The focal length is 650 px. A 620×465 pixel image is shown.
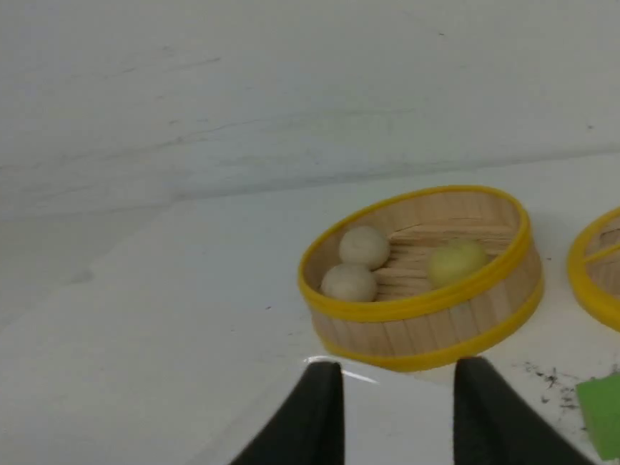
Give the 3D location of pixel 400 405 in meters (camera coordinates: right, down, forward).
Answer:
(0.068, 0.130, 0.480)

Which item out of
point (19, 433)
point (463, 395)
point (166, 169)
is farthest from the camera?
point (166, 169)

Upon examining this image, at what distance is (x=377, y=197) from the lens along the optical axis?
0.884 meters

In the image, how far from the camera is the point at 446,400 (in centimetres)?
45.4

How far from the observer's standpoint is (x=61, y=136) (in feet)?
3.877

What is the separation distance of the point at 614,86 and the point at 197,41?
1.863ft

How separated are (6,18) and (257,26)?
0.464 meters

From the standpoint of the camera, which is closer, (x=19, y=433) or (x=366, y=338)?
(x=366, y=338)

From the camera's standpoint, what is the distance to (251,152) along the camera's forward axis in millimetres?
1022

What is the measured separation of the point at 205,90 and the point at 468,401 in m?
0.942

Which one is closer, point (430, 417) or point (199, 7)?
point (430, 417)

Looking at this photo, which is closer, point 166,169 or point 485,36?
point 485,36

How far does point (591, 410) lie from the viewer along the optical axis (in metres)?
0.376

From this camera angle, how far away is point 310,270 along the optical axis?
616mm

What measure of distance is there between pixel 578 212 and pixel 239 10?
20.50 inches

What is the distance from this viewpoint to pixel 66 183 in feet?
4.080

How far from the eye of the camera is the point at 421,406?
46.8 centimetres

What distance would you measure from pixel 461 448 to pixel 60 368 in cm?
71.2

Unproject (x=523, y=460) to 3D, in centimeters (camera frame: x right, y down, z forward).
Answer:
(2.6, 2.8, 7.8)

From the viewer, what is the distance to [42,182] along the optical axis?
1271mm

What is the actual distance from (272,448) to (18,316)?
932 mm

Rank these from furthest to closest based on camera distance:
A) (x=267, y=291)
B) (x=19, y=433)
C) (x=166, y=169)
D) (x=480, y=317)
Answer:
(x=166, y=169), (x=267, y=291), (x=19, y=433), (x=480, y=317)

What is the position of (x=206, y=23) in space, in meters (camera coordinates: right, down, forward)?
(-0.143, -0.291, 0.925)
